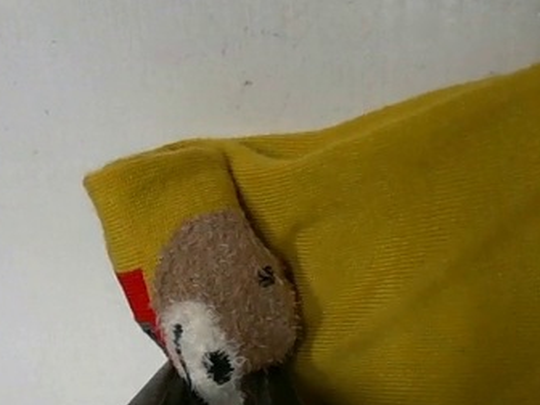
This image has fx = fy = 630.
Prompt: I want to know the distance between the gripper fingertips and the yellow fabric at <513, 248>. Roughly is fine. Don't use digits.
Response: seven centimetres

